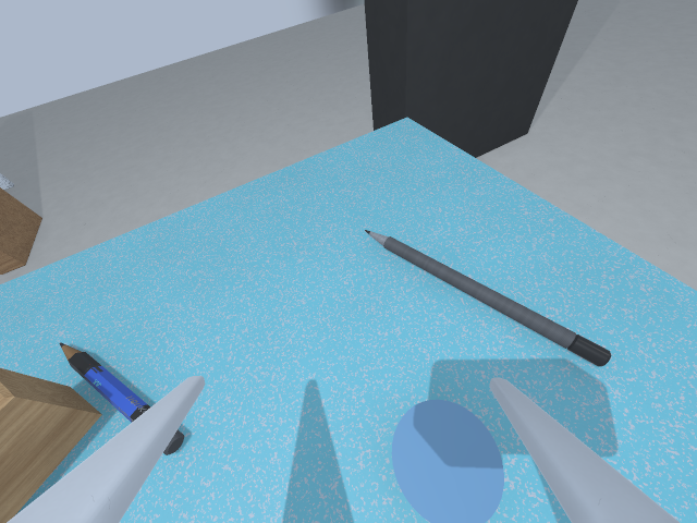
- greater camera distance (the cylinder near (448, 463), the pencil near (113, 390)): The pencil
- foreground pick, the spot at (383, 384) vs the spot at (37, 321): The spot at (383, 384)
- measured depth of the pen near (499, 302): 13.8 cm
